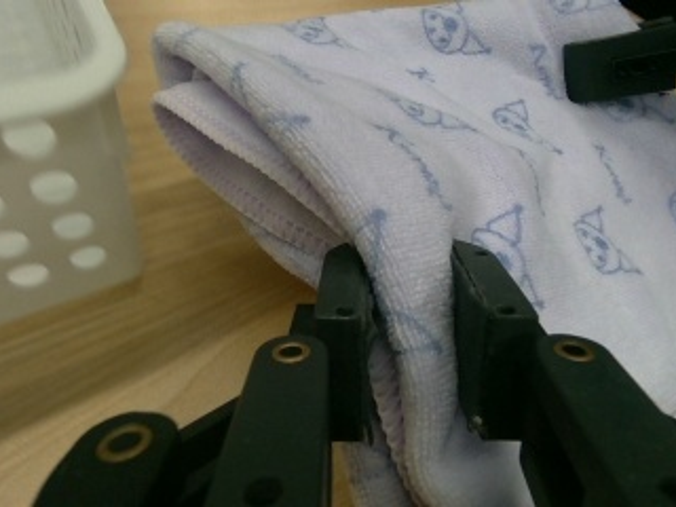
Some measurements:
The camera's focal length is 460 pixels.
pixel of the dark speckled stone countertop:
no dark speckled stone countertop in view
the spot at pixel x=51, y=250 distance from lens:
12.6 centimetres
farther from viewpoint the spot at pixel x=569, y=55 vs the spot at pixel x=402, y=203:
the spot at pixel x=569, y=55
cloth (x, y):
x=565, y=159
